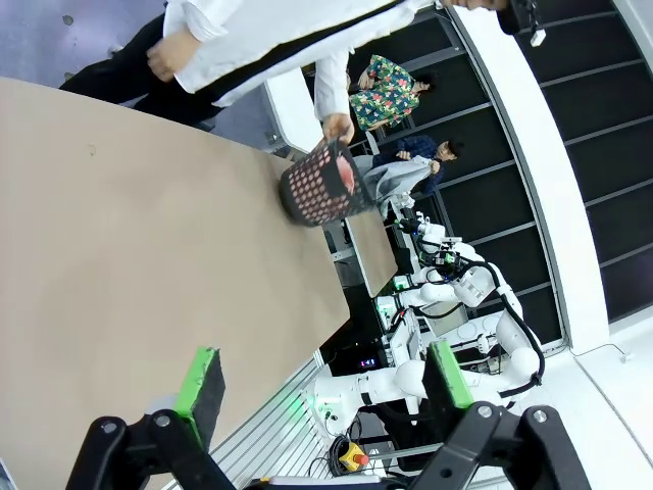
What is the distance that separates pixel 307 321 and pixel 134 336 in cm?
57.9

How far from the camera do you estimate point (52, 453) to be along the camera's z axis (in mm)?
280

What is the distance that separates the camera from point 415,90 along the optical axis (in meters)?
2.97

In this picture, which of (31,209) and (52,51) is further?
(52,51)

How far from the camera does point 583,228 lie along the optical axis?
3.90m

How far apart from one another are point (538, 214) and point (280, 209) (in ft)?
14.30

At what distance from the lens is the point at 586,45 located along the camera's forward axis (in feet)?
11.41

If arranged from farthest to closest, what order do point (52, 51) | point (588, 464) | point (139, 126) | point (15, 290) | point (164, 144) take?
1. point (588, 464)
2. point (52, 51)
3. point (164, 144)
4. point (139, 126)
5. point (15, 290)

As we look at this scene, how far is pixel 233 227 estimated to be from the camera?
794 millimetres

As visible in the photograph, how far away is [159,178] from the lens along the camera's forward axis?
1.987 feet

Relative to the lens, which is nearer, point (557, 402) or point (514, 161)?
point (557, 402)

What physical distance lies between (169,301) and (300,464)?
70.1 cm

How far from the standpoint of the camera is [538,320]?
4.47 m

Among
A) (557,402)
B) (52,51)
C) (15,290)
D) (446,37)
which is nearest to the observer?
(15,290)

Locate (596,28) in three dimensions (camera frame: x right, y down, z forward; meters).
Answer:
(3.672, -3.021, 3.356)

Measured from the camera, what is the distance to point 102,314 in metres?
0.42

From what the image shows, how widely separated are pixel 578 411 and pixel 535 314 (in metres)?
1.77

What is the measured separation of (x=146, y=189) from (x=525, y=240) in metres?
4.90

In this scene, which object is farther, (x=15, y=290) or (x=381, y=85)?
(x=381, y=85)

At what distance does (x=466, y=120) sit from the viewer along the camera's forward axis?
456.2 cm

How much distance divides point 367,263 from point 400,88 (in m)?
1.68

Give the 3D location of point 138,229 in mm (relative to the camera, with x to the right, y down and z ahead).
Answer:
(-292, -34, 527)

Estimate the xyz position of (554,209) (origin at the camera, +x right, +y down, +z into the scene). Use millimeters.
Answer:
(2879, -518, 4027)
